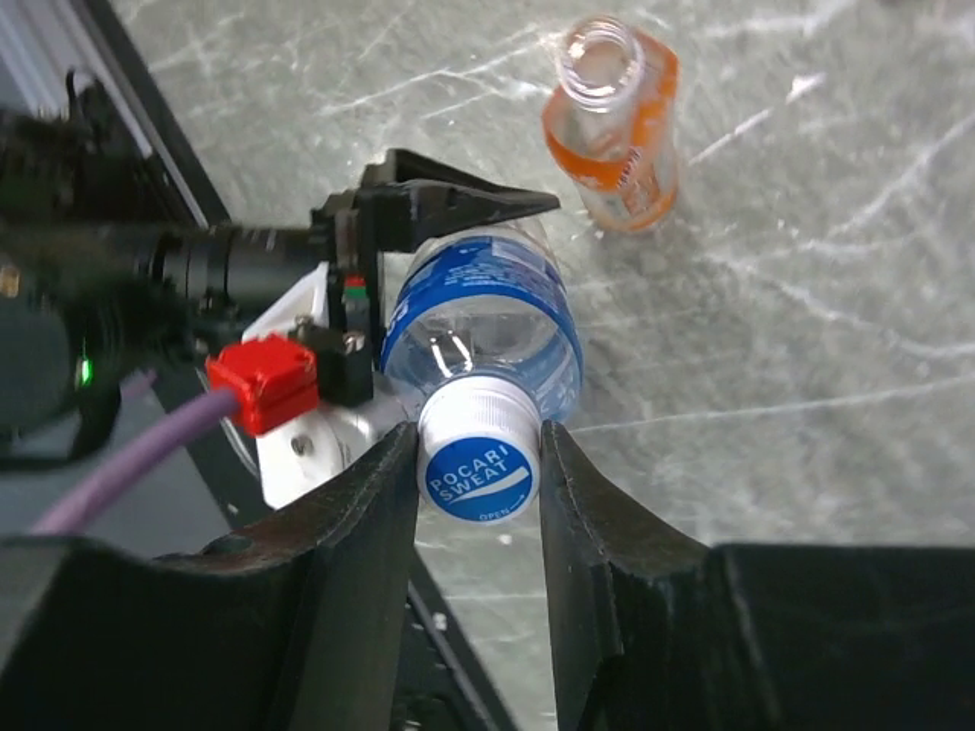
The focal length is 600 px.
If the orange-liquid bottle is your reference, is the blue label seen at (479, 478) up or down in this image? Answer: down
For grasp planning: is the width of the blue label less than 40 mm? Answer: yep
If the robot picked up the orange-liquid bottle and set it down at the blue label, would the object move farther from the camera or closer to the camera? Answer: closer
